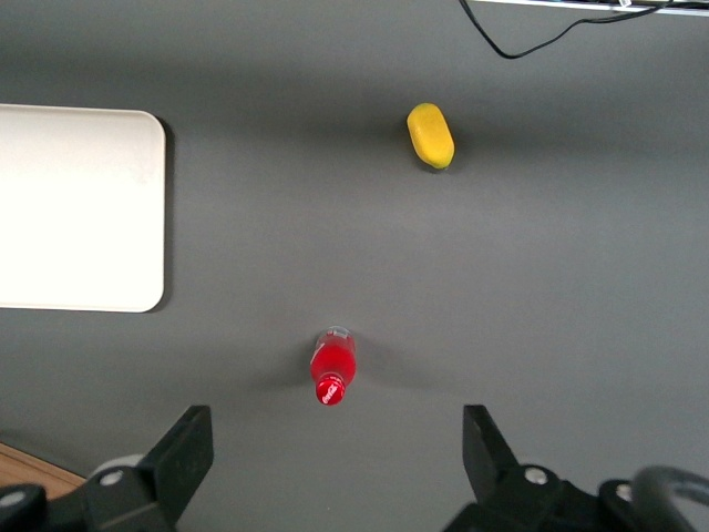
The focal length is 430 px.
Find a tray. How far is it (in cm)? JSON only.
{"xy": [78, 211], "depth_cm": 56.8}
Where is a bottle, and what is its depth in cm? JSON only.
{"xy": [334, 367], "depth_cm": 44.9}
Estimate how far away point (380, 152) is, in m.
0.577
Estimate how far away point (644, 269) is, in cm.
60.1
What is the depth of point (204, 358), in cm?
58.7
